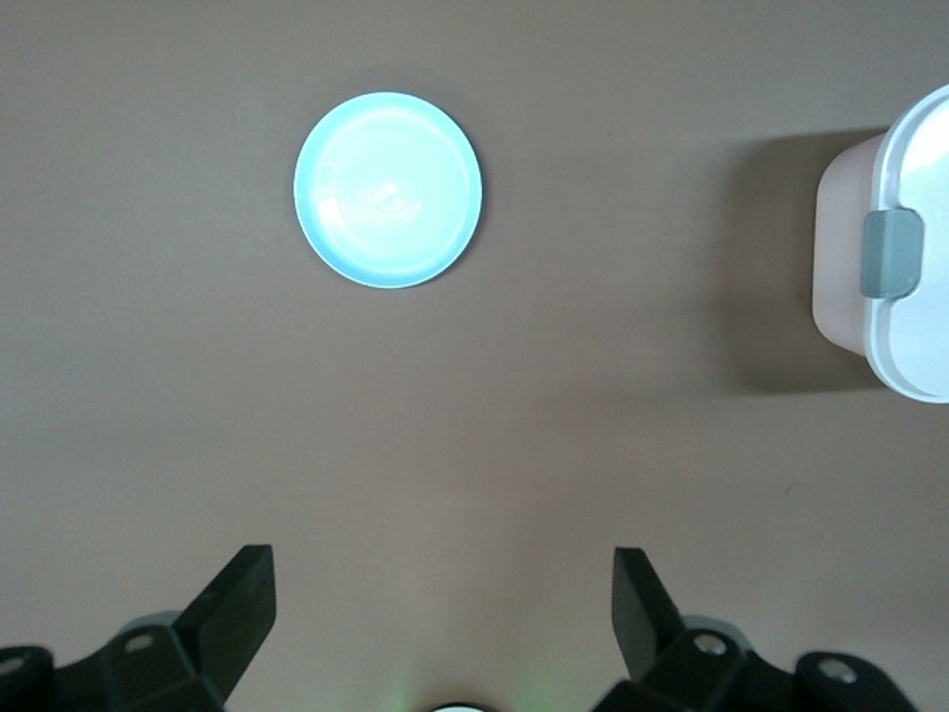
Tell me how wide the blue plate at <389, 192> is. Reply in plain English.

Somewhere near 7.3 inches.

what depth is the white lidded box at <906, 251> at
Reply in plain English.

Close to 16.5 inches.

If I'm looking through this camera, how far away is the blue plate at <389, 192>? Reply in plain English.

Maybe 22.6 inches.

